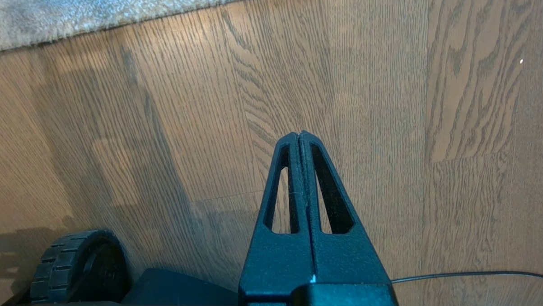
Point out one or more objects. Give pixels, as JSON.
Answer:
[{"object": "thin cable", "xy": [477, 273]}]

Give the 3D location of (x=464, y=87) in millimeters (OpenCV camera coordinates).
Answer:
(263, -89, 392)

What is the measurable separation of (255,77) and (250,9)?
0.08 meters

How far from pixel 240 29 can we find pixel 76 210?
400mm

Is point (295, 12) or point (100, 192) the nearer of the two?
point (295, 12)

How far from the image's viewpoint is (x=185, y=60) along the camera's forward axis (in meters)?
0.39

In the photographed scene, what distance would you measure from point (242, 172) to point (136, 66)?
8.18 inches

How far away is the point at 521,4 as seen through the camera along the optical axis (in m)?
0.35

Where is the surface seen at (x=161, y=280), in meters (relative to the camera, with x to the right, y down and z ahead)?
(-0.185, 0.214, 0.491)

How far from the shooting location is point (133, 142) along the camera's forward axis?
1.429 ft

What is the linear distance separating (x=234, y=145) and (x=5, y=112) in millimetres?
328

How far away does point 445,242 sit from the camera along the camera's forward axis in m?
0.50

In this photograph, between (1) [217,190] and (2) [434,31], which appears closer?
(2) [434,31]

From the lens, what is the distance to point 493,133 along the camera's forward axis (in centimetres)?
41.9

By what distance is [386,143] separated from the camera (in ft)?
1.39

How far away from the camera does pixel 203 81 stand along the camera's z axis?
396 mm

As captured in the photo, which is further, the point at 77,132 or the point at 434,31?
the point at 77,132

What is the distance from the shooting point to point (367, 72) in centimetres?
38.5
